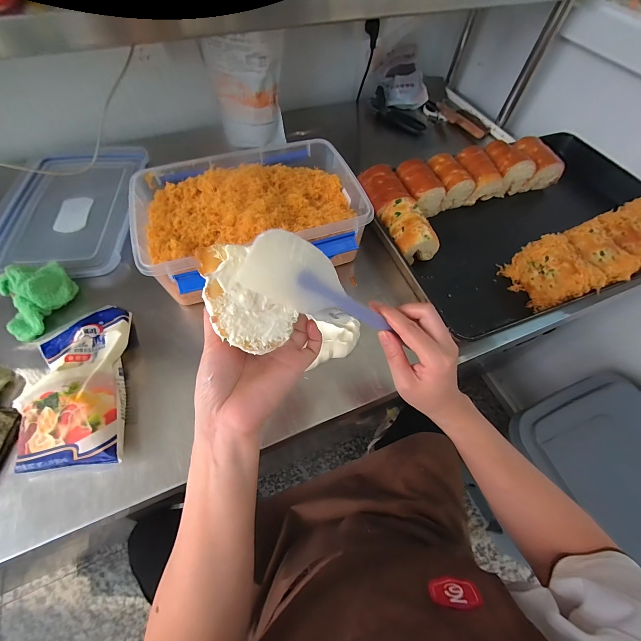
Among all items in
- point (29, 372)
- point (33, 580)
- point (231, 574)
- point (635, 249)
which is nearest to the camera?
point (231, 574)

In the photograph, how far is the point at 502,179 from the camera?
0.62 meters

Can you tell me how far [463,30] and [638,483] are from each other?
4.016ft

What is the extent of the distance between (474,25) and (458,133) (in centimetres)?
30.0

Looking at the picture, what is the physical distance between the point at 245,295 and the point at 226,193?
338mm

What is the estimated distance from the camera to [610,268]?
1.589 ft

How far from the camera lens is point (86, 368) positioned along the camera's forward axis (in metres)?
0.40

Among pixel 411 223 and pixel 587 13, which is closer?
pixel 411 223

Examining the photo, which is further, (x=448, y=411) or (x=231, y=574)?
(x=448, y=411)

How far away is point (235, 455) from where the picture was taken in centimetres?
22.6

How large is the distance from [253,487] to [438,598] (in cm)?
18.8

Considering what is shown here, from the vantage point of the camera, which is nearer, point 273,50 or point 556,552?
point 556,552

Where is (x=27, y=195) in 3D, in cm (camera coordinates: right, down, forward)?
(-60.5, -25.8, 60.3)

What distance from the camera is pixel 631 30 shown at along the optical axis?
0.63 metres

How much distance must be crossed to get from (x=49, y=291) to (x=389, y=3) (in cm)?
94.5

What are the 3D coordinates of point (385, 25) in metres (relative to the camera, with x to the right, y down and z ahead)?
(0.188, -0.851, 0.842)

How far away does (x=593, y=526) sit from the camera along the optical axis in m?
0.30

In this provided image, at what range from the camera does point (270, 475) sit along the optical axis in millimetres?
1066

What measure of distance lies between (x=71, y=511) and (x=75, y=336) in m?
0.24

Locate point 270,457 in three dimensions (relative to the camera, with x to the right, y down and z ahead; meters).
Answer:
(-0.189, 0.524, 1.115)

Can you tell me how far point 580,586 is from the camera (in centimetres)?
23.3

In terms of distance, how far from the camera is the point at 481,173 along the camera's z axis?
60.1 cm

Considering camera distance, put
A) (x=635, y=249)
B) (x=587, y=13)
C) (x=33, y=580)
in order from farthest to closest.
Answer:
(x=33, y=580), (x=587, y=13), (x=635, y=249)
